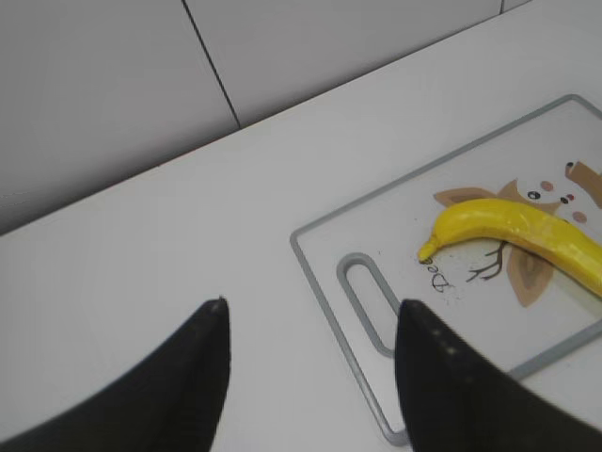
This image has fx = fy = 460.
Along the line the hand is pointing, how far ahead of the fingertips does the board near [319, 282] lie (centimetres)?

31.4 centimetres forward.

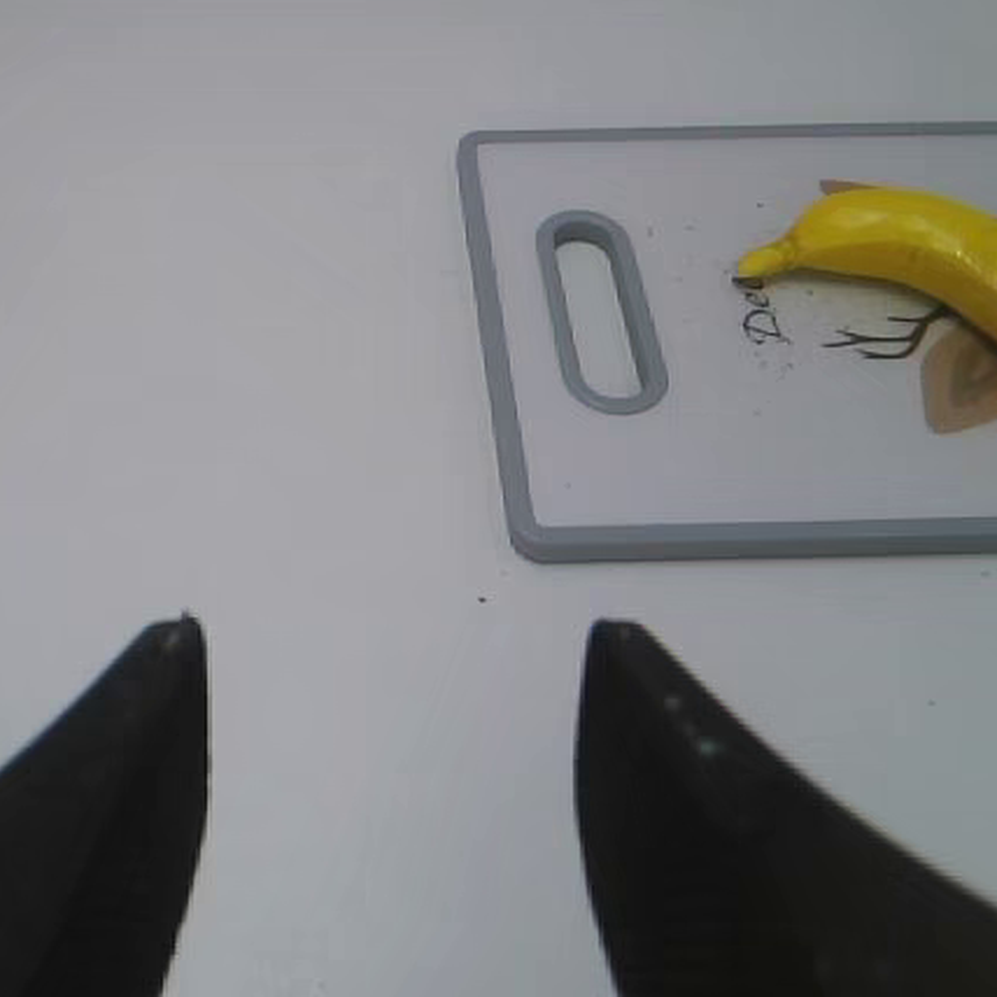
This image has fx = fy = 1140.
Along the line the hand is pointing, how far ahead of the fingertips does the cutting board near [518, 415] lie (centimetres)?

29.5 centimetres forward.

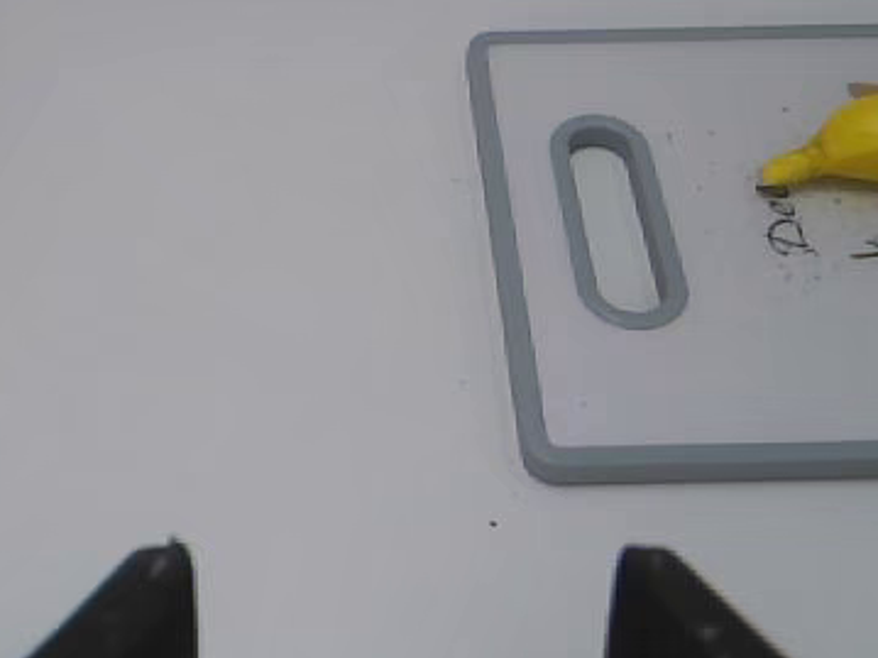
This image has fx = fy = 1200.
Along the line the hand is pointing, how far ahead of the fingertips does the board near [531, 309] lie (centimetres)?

30.4 centimetres forward.

